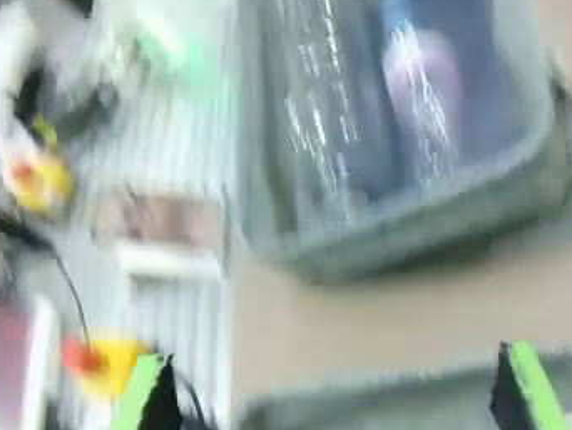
Query: am i right that the surface at (340, 322) is further from camera than the surface at (504, 318)
Result: yes
Query: Give the range difference of the surface at (198, 347) relative to the surface at (315, 288). Report lengths in centimetres. A rough figure will do. Number only.
Result: 21
Query: The surface at (484, 291) — depth? Report lengths in centimetres. A rough figure will do. Number only.
Result: 38
Query: I want to know how far the surface at (186, 382) is from the camera. Report lengths in centimetres. A rough figure will do. Number only.
Result: 65
Query: How far is the surface at (509, 9) from me, looking through this camera? Report lengths in centimetres. A rough figure will do. Number only.
Result: 32
Query: Distance, the surface at (504, 318) to the surface at (186, 382)? Report lengths in centimetres. A rough figure will do. Number only.
Result: 39
